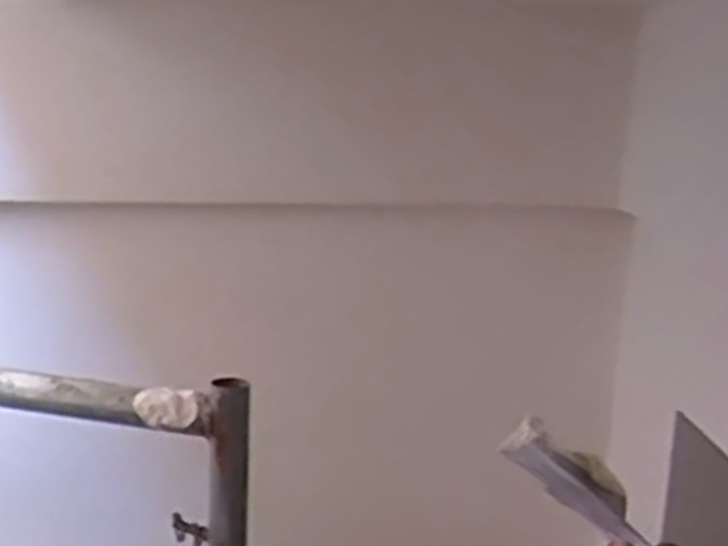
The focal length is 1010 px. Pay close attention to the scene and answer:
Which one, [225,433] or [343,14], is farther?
[343,14]

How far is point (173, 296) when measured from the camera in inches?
63.89

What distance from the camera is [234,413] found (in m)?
0.992

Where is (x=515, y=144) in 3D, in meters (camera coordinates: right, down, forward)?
(0.203, -0.170, 1.370)

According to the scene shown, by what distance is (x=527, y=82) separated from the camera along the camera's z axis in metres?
1.254

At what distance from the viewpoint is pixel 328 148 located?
149.7 cm

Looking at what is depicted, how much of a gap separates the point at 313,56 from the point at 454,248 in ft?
1.305

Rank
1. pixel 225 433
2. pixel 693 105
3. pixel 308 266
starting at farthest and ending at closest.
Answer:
1. pixel 308 266
2. pixel 693 105
3. pixel 225 433

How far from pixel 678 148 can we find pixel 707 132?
45mm

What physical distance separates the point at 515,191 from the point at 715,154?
273 millimetres

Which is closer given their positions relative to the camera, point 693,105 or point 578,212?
point 693,105

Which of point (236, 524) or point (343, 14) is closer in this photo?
point (236, 524)

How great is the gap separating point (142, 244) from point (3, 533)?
1.595 feet

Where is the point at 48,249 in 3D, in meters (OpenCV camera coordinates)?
(-0.477, -0.034, 1.541)

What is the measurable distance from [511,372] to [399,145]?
543mm

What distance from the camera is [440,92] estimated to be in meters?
1.320

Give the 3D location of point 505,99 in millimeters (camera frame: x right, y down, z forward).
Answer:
(178, -216, 1296)

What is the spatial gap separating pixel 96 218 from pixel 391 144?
17.82 inches

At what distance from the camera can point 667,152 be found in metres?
1.318

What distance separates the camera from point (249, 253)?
62.22 inches

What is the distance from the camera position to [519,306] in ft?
5.507

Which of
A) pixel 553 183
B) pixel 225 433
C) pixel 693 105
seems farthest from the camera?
pixel 553 183

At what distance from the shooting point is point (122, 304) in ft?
5.295
